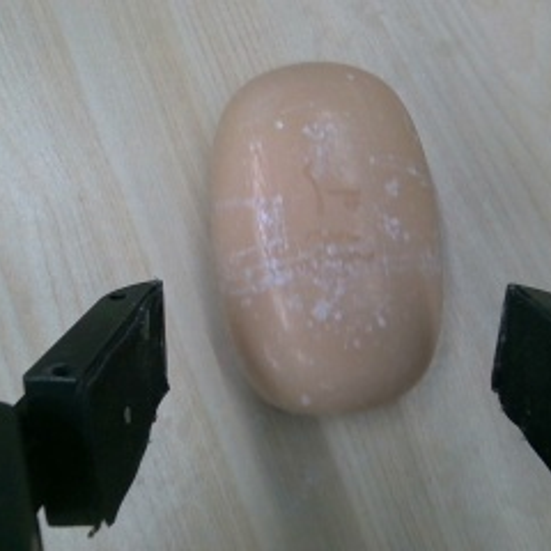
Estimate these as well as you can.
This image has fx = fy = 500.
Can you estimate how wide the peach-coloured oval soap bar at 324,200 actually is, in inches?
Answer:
About 2.2 in, judging by the image.
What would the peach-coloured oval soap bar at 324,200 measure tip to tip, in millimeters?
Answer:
Estimated 88 mm.
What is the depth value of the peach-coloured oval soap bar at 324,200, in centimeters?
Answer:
The camera is 11.9 cm from the peach-coloured oval soap bar at 324,200.
